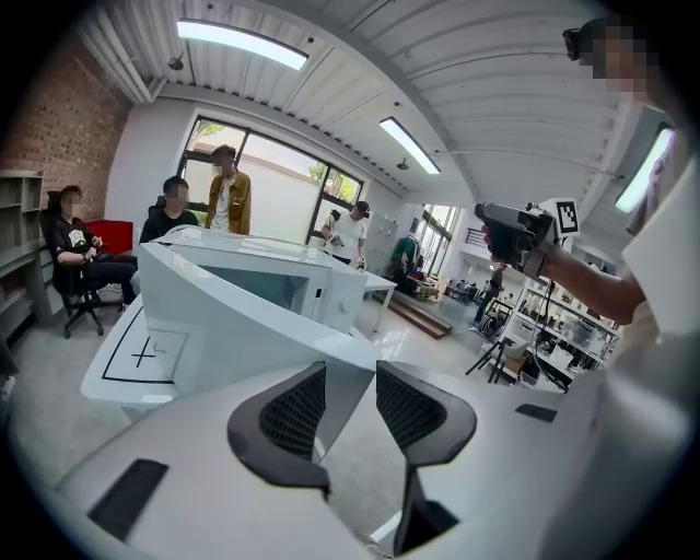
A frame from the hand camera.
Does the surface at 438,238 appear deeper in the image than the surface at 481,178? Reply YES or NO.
YES
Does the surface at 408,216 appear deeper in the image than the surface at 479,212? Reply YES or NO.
YES
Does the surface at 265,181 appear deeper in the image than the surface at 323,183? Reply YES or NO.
NO
